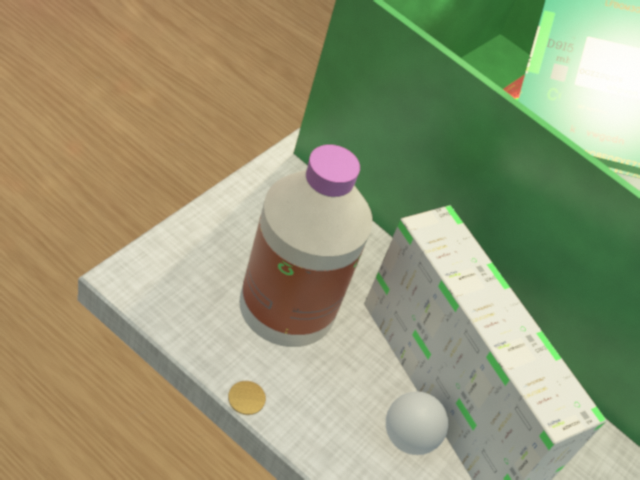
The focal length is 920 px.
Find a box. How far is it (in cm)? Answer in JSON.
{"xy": [478, 353], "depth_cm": 55.0}
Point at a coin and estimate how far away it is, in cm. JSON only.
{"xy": [246, 397], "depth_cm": 59.1}
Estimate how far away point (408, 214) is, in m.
0.69
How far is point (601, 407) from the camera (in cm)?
64.2
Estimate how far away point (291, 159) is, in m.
0.74
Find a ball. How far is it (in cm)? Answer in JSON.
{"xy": [416, 423], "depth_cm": 56.6}
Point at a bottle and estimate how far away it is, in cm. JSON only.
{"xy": [306, 250], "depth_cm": 54.8}
